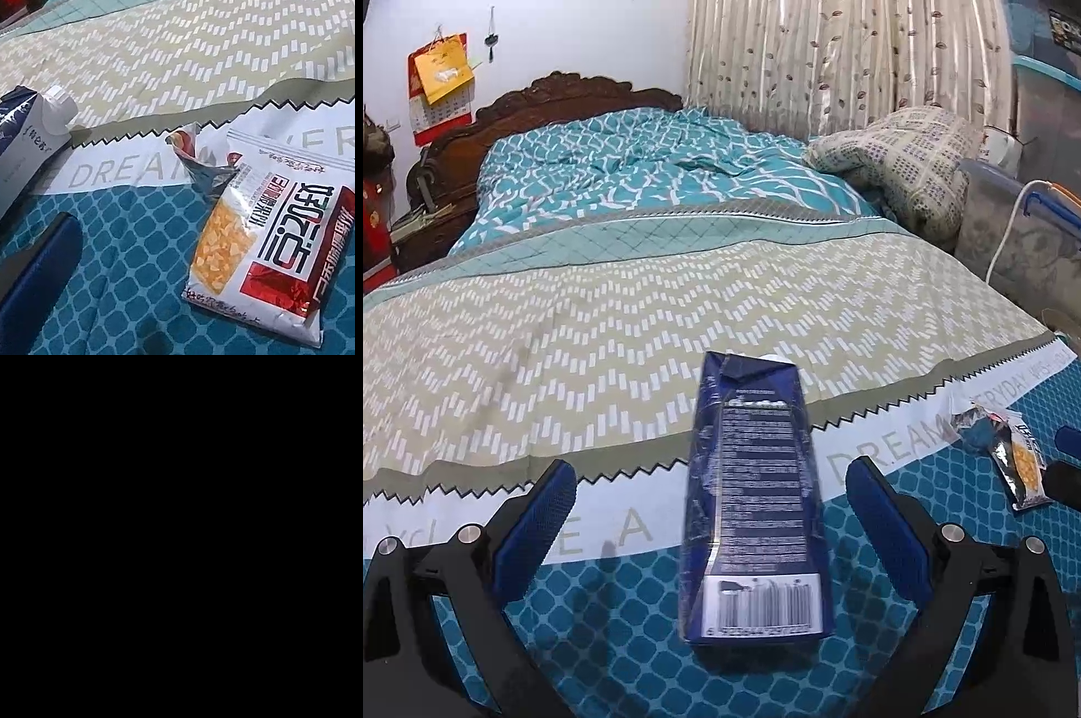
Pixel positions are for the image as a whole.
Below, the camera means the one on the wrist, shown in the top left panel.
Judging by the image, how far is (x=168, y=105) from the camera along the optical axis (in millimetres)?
242

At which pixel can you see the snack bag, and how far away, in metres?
[280,241], 0.125 metres

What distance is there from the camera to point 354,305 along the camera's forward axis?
0.374 ft

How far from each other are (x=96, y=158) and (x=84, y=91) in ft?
0.348

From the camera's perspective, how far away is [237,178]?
0.478ft

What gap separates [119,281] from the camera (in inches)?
6.44

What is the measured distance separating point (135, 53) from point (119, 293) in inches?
9.39

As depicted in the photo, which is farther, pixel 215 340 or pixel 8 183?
pixel 8 183

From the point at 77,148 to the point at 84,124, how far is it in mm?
28

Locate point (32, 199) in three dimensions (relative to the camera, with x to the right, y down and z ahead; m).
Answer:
(-0.100, 0.018, 0.235)

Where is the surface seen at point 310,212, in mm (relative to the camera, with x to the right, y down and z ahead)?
(49, 14, 129)

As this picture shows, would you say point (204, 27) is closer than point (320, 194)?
No

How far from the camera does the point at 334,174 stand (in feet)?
0.463

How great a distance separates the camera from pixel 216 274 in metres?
0.128

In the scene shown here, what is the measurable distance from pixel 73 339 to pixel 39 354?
0.023 metres

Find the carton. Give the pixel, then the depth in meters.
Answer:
(7,165), 0.215 meters

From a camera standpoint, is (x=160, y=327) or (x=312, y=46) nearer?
(x=160, y=327)

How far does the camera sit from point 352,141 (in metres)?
0.159

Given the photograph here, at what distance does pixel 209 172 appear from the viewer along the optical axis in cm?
15.4
